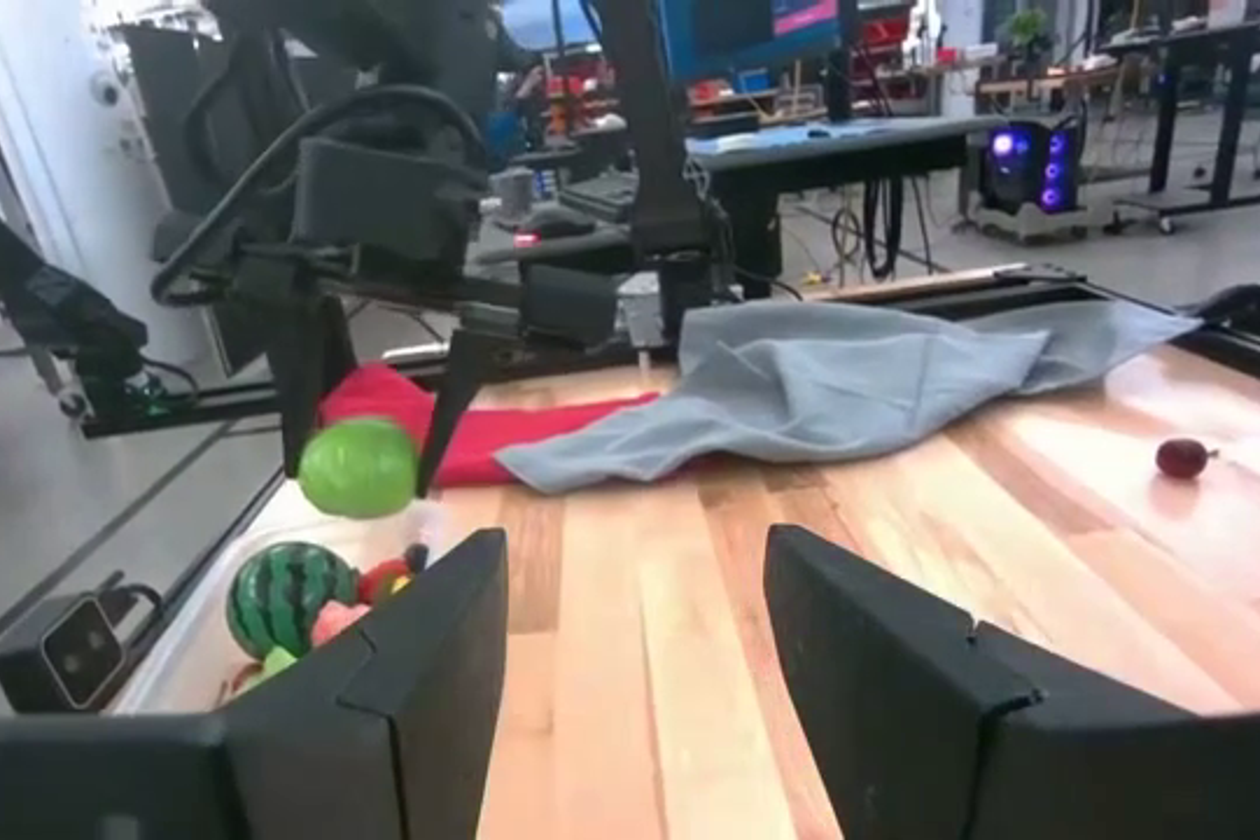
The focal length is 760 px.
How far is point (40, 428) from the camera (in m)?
3.867
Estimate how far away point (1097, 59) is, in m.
4.337
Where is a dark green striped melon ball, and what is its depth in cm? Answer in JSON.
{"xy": [297, 575], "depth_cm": 35.7}
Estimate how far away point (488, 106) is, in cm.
31.1
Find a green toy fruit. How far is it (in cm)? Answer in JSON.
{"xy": [360, 458], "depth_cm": 29.9}
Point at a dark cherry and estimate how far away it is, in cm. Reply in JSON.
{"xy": [1184, 456], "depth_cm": 42.3}
